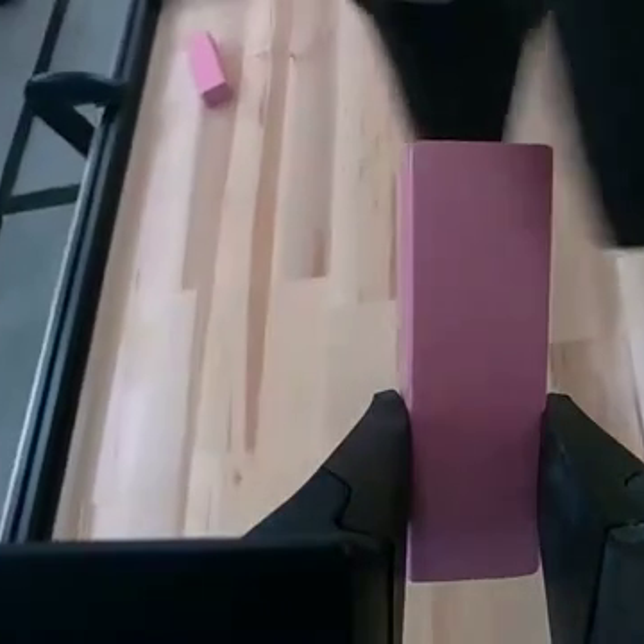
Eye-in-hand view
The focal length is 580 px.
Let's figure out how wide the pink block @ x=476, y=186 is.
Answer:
approx. 24 mm
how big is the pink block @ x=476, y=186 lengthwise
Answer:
approx. 72 mm
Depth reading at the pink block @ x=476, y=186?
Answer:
approx. 93 mm
